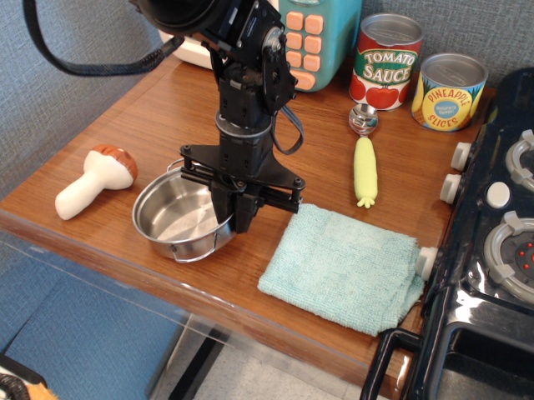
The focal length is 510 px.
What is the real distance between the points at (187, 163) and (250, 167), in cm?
6.2
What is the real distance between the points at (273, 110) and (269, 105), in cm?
0.9
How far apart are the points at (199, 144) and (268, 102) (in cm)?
9.2
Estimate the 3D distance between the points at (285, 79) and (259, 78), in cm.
1.8
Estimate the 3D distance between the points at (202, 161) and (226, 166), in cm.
2.2
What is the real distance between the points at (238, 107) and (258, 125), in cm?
2.0
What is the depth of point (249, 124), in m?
0.343
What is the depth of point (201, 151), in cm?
39.7
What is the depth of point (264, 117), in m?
0.354
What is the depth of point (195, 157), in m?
0.391
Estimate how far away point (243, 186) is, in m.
0.399
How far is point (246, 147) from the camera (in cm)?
36.0
